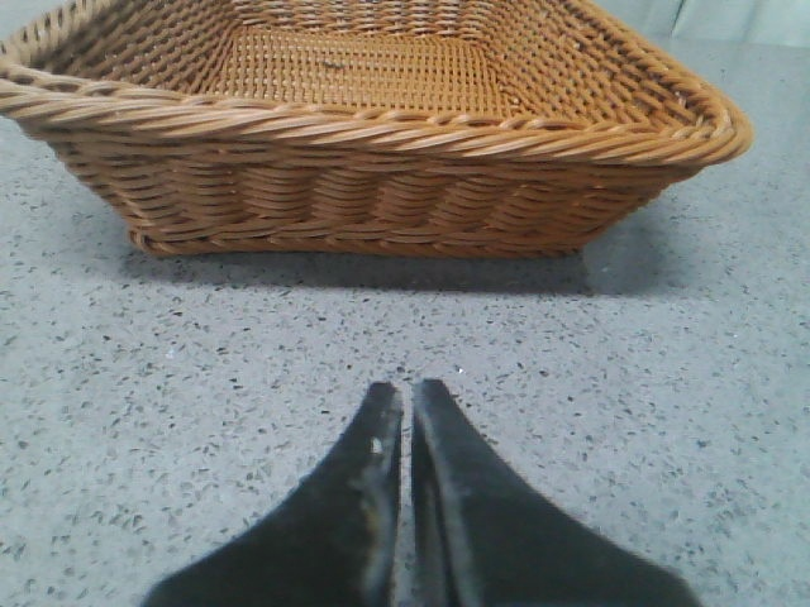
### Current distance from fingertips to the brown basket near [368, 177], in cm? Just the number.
9.8

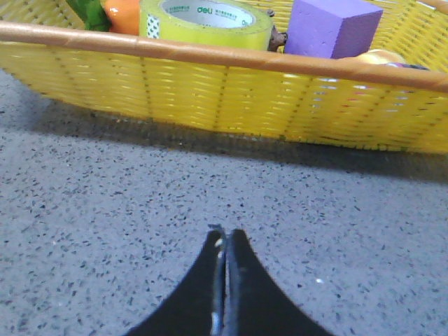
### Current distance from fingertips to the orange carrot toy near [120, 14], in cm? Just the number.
26.8

